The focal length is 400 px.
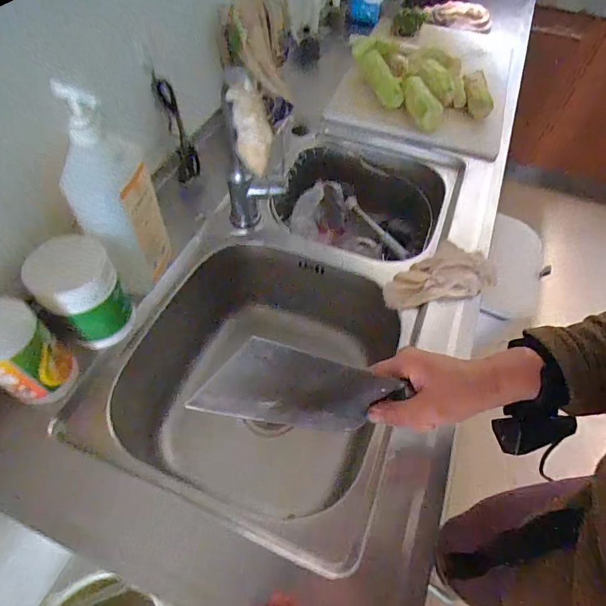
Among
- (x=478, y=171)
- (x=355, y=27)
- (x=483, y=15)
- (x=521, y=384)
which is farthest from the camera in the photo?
(x=355, y=27)

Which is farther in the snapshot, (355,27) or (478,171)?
(355,27)

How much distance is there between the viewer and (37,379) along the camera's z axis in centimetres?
43.6

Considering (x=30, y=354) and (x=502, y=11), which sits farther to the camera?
(x=502, y=11)

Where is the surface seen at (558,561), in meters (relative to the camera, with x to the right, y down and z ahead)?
(0.190, 0.192, 0.297)

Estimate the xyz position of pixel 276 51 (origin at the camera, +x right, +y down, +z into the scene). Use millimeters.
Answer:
(-53, -515, 820)

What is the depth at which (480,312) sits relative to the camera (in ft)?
2.253

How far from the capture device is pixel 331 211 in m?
0.830

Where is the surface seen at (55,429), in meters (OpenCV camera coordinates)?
(-0.289, 0.147, 0.467)

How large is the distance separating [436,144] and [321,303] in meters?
0.398

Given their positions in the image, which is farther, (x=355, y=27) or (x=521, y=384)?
(x=355, y=27)

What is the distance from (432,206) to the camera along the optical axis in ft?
2.761

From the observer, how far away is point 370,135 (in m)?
0.822

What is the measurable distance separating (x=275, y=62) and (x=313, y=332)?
0.573 m

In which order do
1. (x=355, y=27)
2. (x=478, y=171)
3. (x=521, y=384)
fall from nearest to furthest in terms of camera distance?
1. (x=521, y=384)
2. (x=478, y=171)
3. (x=355, y=27)

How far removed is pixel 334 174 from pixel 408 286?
35.7 cm

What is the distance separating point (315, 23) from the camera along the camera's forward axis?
3.602 ft

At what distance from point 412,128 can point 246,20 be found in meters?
0.365

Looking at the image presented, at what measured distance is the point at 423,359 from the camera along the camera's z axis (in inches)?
13.34

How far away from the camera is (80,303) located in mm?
449

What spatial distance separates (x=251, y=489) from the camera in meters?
0.613

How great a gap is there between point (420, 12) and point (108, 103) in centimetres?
88.6

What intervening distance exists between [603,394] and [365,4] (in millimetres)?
1205
